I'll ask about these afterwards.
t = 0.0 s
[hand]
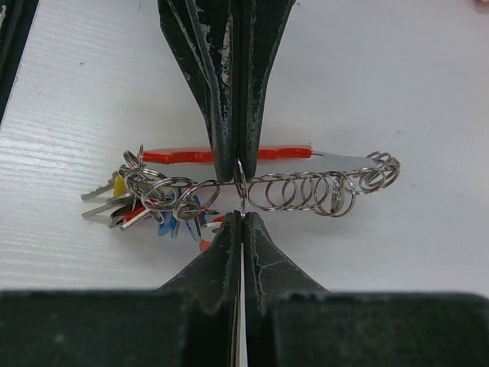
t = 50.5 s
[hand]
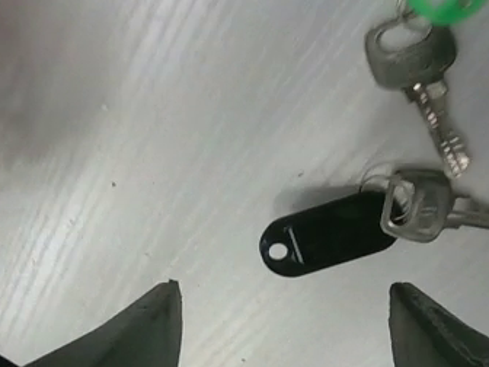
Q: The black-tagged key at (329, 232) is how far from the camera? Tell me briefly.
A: Close to 18.3 cm.
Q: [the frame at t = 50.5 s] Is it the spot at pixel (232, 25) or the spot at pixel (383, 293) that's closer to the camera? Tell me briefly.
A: Looks like the spot at pixel (232, 25).
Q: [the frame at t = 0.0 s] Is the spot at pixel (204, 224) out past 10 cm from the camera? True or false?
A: true
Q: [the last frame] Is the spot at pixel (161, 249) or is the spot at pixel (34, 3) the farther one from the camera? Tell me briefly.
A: The spot at pixel (161, 249), by depth.
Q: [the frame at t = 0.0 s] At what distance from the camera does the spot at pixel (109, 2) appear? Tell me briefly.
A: Roughly 25.3 cm.
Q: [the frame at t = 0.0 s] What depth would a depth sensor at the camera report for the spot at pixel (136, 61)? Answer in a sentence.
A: I'd say 25.0 cm.
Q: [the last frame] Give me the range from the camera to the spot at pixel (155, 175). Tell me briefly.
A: About 20.2 cm.
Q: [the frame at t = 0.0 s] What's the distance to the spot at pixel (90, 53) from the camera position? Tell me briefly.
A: Somewhere near 24.2 cm.
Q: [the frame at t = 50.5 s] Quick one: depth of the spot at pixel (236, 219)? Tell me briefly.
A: 20.1 cm.
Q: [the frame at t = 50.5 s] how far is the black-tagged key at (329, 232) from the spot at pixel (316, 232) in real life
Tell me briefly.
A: Just about 0.4 cm.
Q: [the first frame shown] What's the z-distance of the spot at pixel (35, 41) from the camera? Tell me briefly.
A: 23.3 cm or so.
